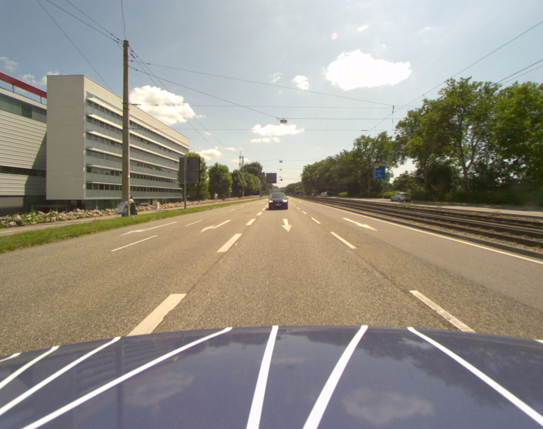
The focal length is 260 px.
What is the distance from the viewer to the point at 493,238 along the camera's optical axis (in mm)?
8540

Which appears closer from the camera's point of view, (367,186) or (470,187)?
(470,187)

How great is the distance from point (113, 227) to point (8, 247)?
16.0 feet

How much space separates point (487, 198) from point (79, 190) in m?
67.0

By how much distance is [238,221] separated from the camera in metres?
15.6

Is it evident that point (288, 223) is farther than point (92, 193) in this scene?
No

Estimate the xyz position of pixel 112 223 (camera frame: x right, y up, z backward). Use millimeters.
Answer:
(-8831, -445, -14879)

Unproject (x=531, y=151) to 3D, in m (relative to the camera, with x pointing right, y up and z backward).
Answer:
(25.23, 6.10, -24.68)

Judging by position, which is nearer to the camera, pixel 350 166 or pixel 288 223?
pixel 288 223

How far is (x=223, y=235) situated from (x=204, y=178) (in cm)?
3155

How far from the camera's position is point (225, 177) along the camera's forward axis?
5142cm

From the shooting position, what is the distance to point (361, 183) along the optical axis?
7080 cm

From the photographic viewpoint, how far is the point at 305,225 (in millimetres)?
13464

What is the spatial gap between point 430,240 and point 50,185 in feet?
217

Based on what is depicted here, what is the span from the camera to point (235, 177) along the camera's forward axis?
63.3 meters

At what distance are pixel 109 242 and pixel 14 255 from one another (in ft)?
8.26

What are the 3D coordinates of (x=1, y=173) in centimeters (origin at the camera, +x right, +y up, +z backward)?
(-5374, 839, -5291)

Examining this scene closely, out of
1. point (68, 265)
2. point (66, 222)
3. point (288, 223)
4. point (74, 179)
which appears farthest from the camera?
point (74, 179)

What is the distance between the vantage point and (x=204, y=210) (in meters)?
26.9

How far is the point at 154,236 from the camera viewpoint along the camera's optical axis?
36.5 feet

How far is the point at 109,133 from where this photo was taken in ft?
193

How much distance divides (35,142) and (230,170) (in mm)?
45968

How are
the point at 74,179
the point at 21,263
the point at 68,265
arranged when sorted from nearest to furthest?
the point at 68,265 → the point at 21,263 → the point at 74,179
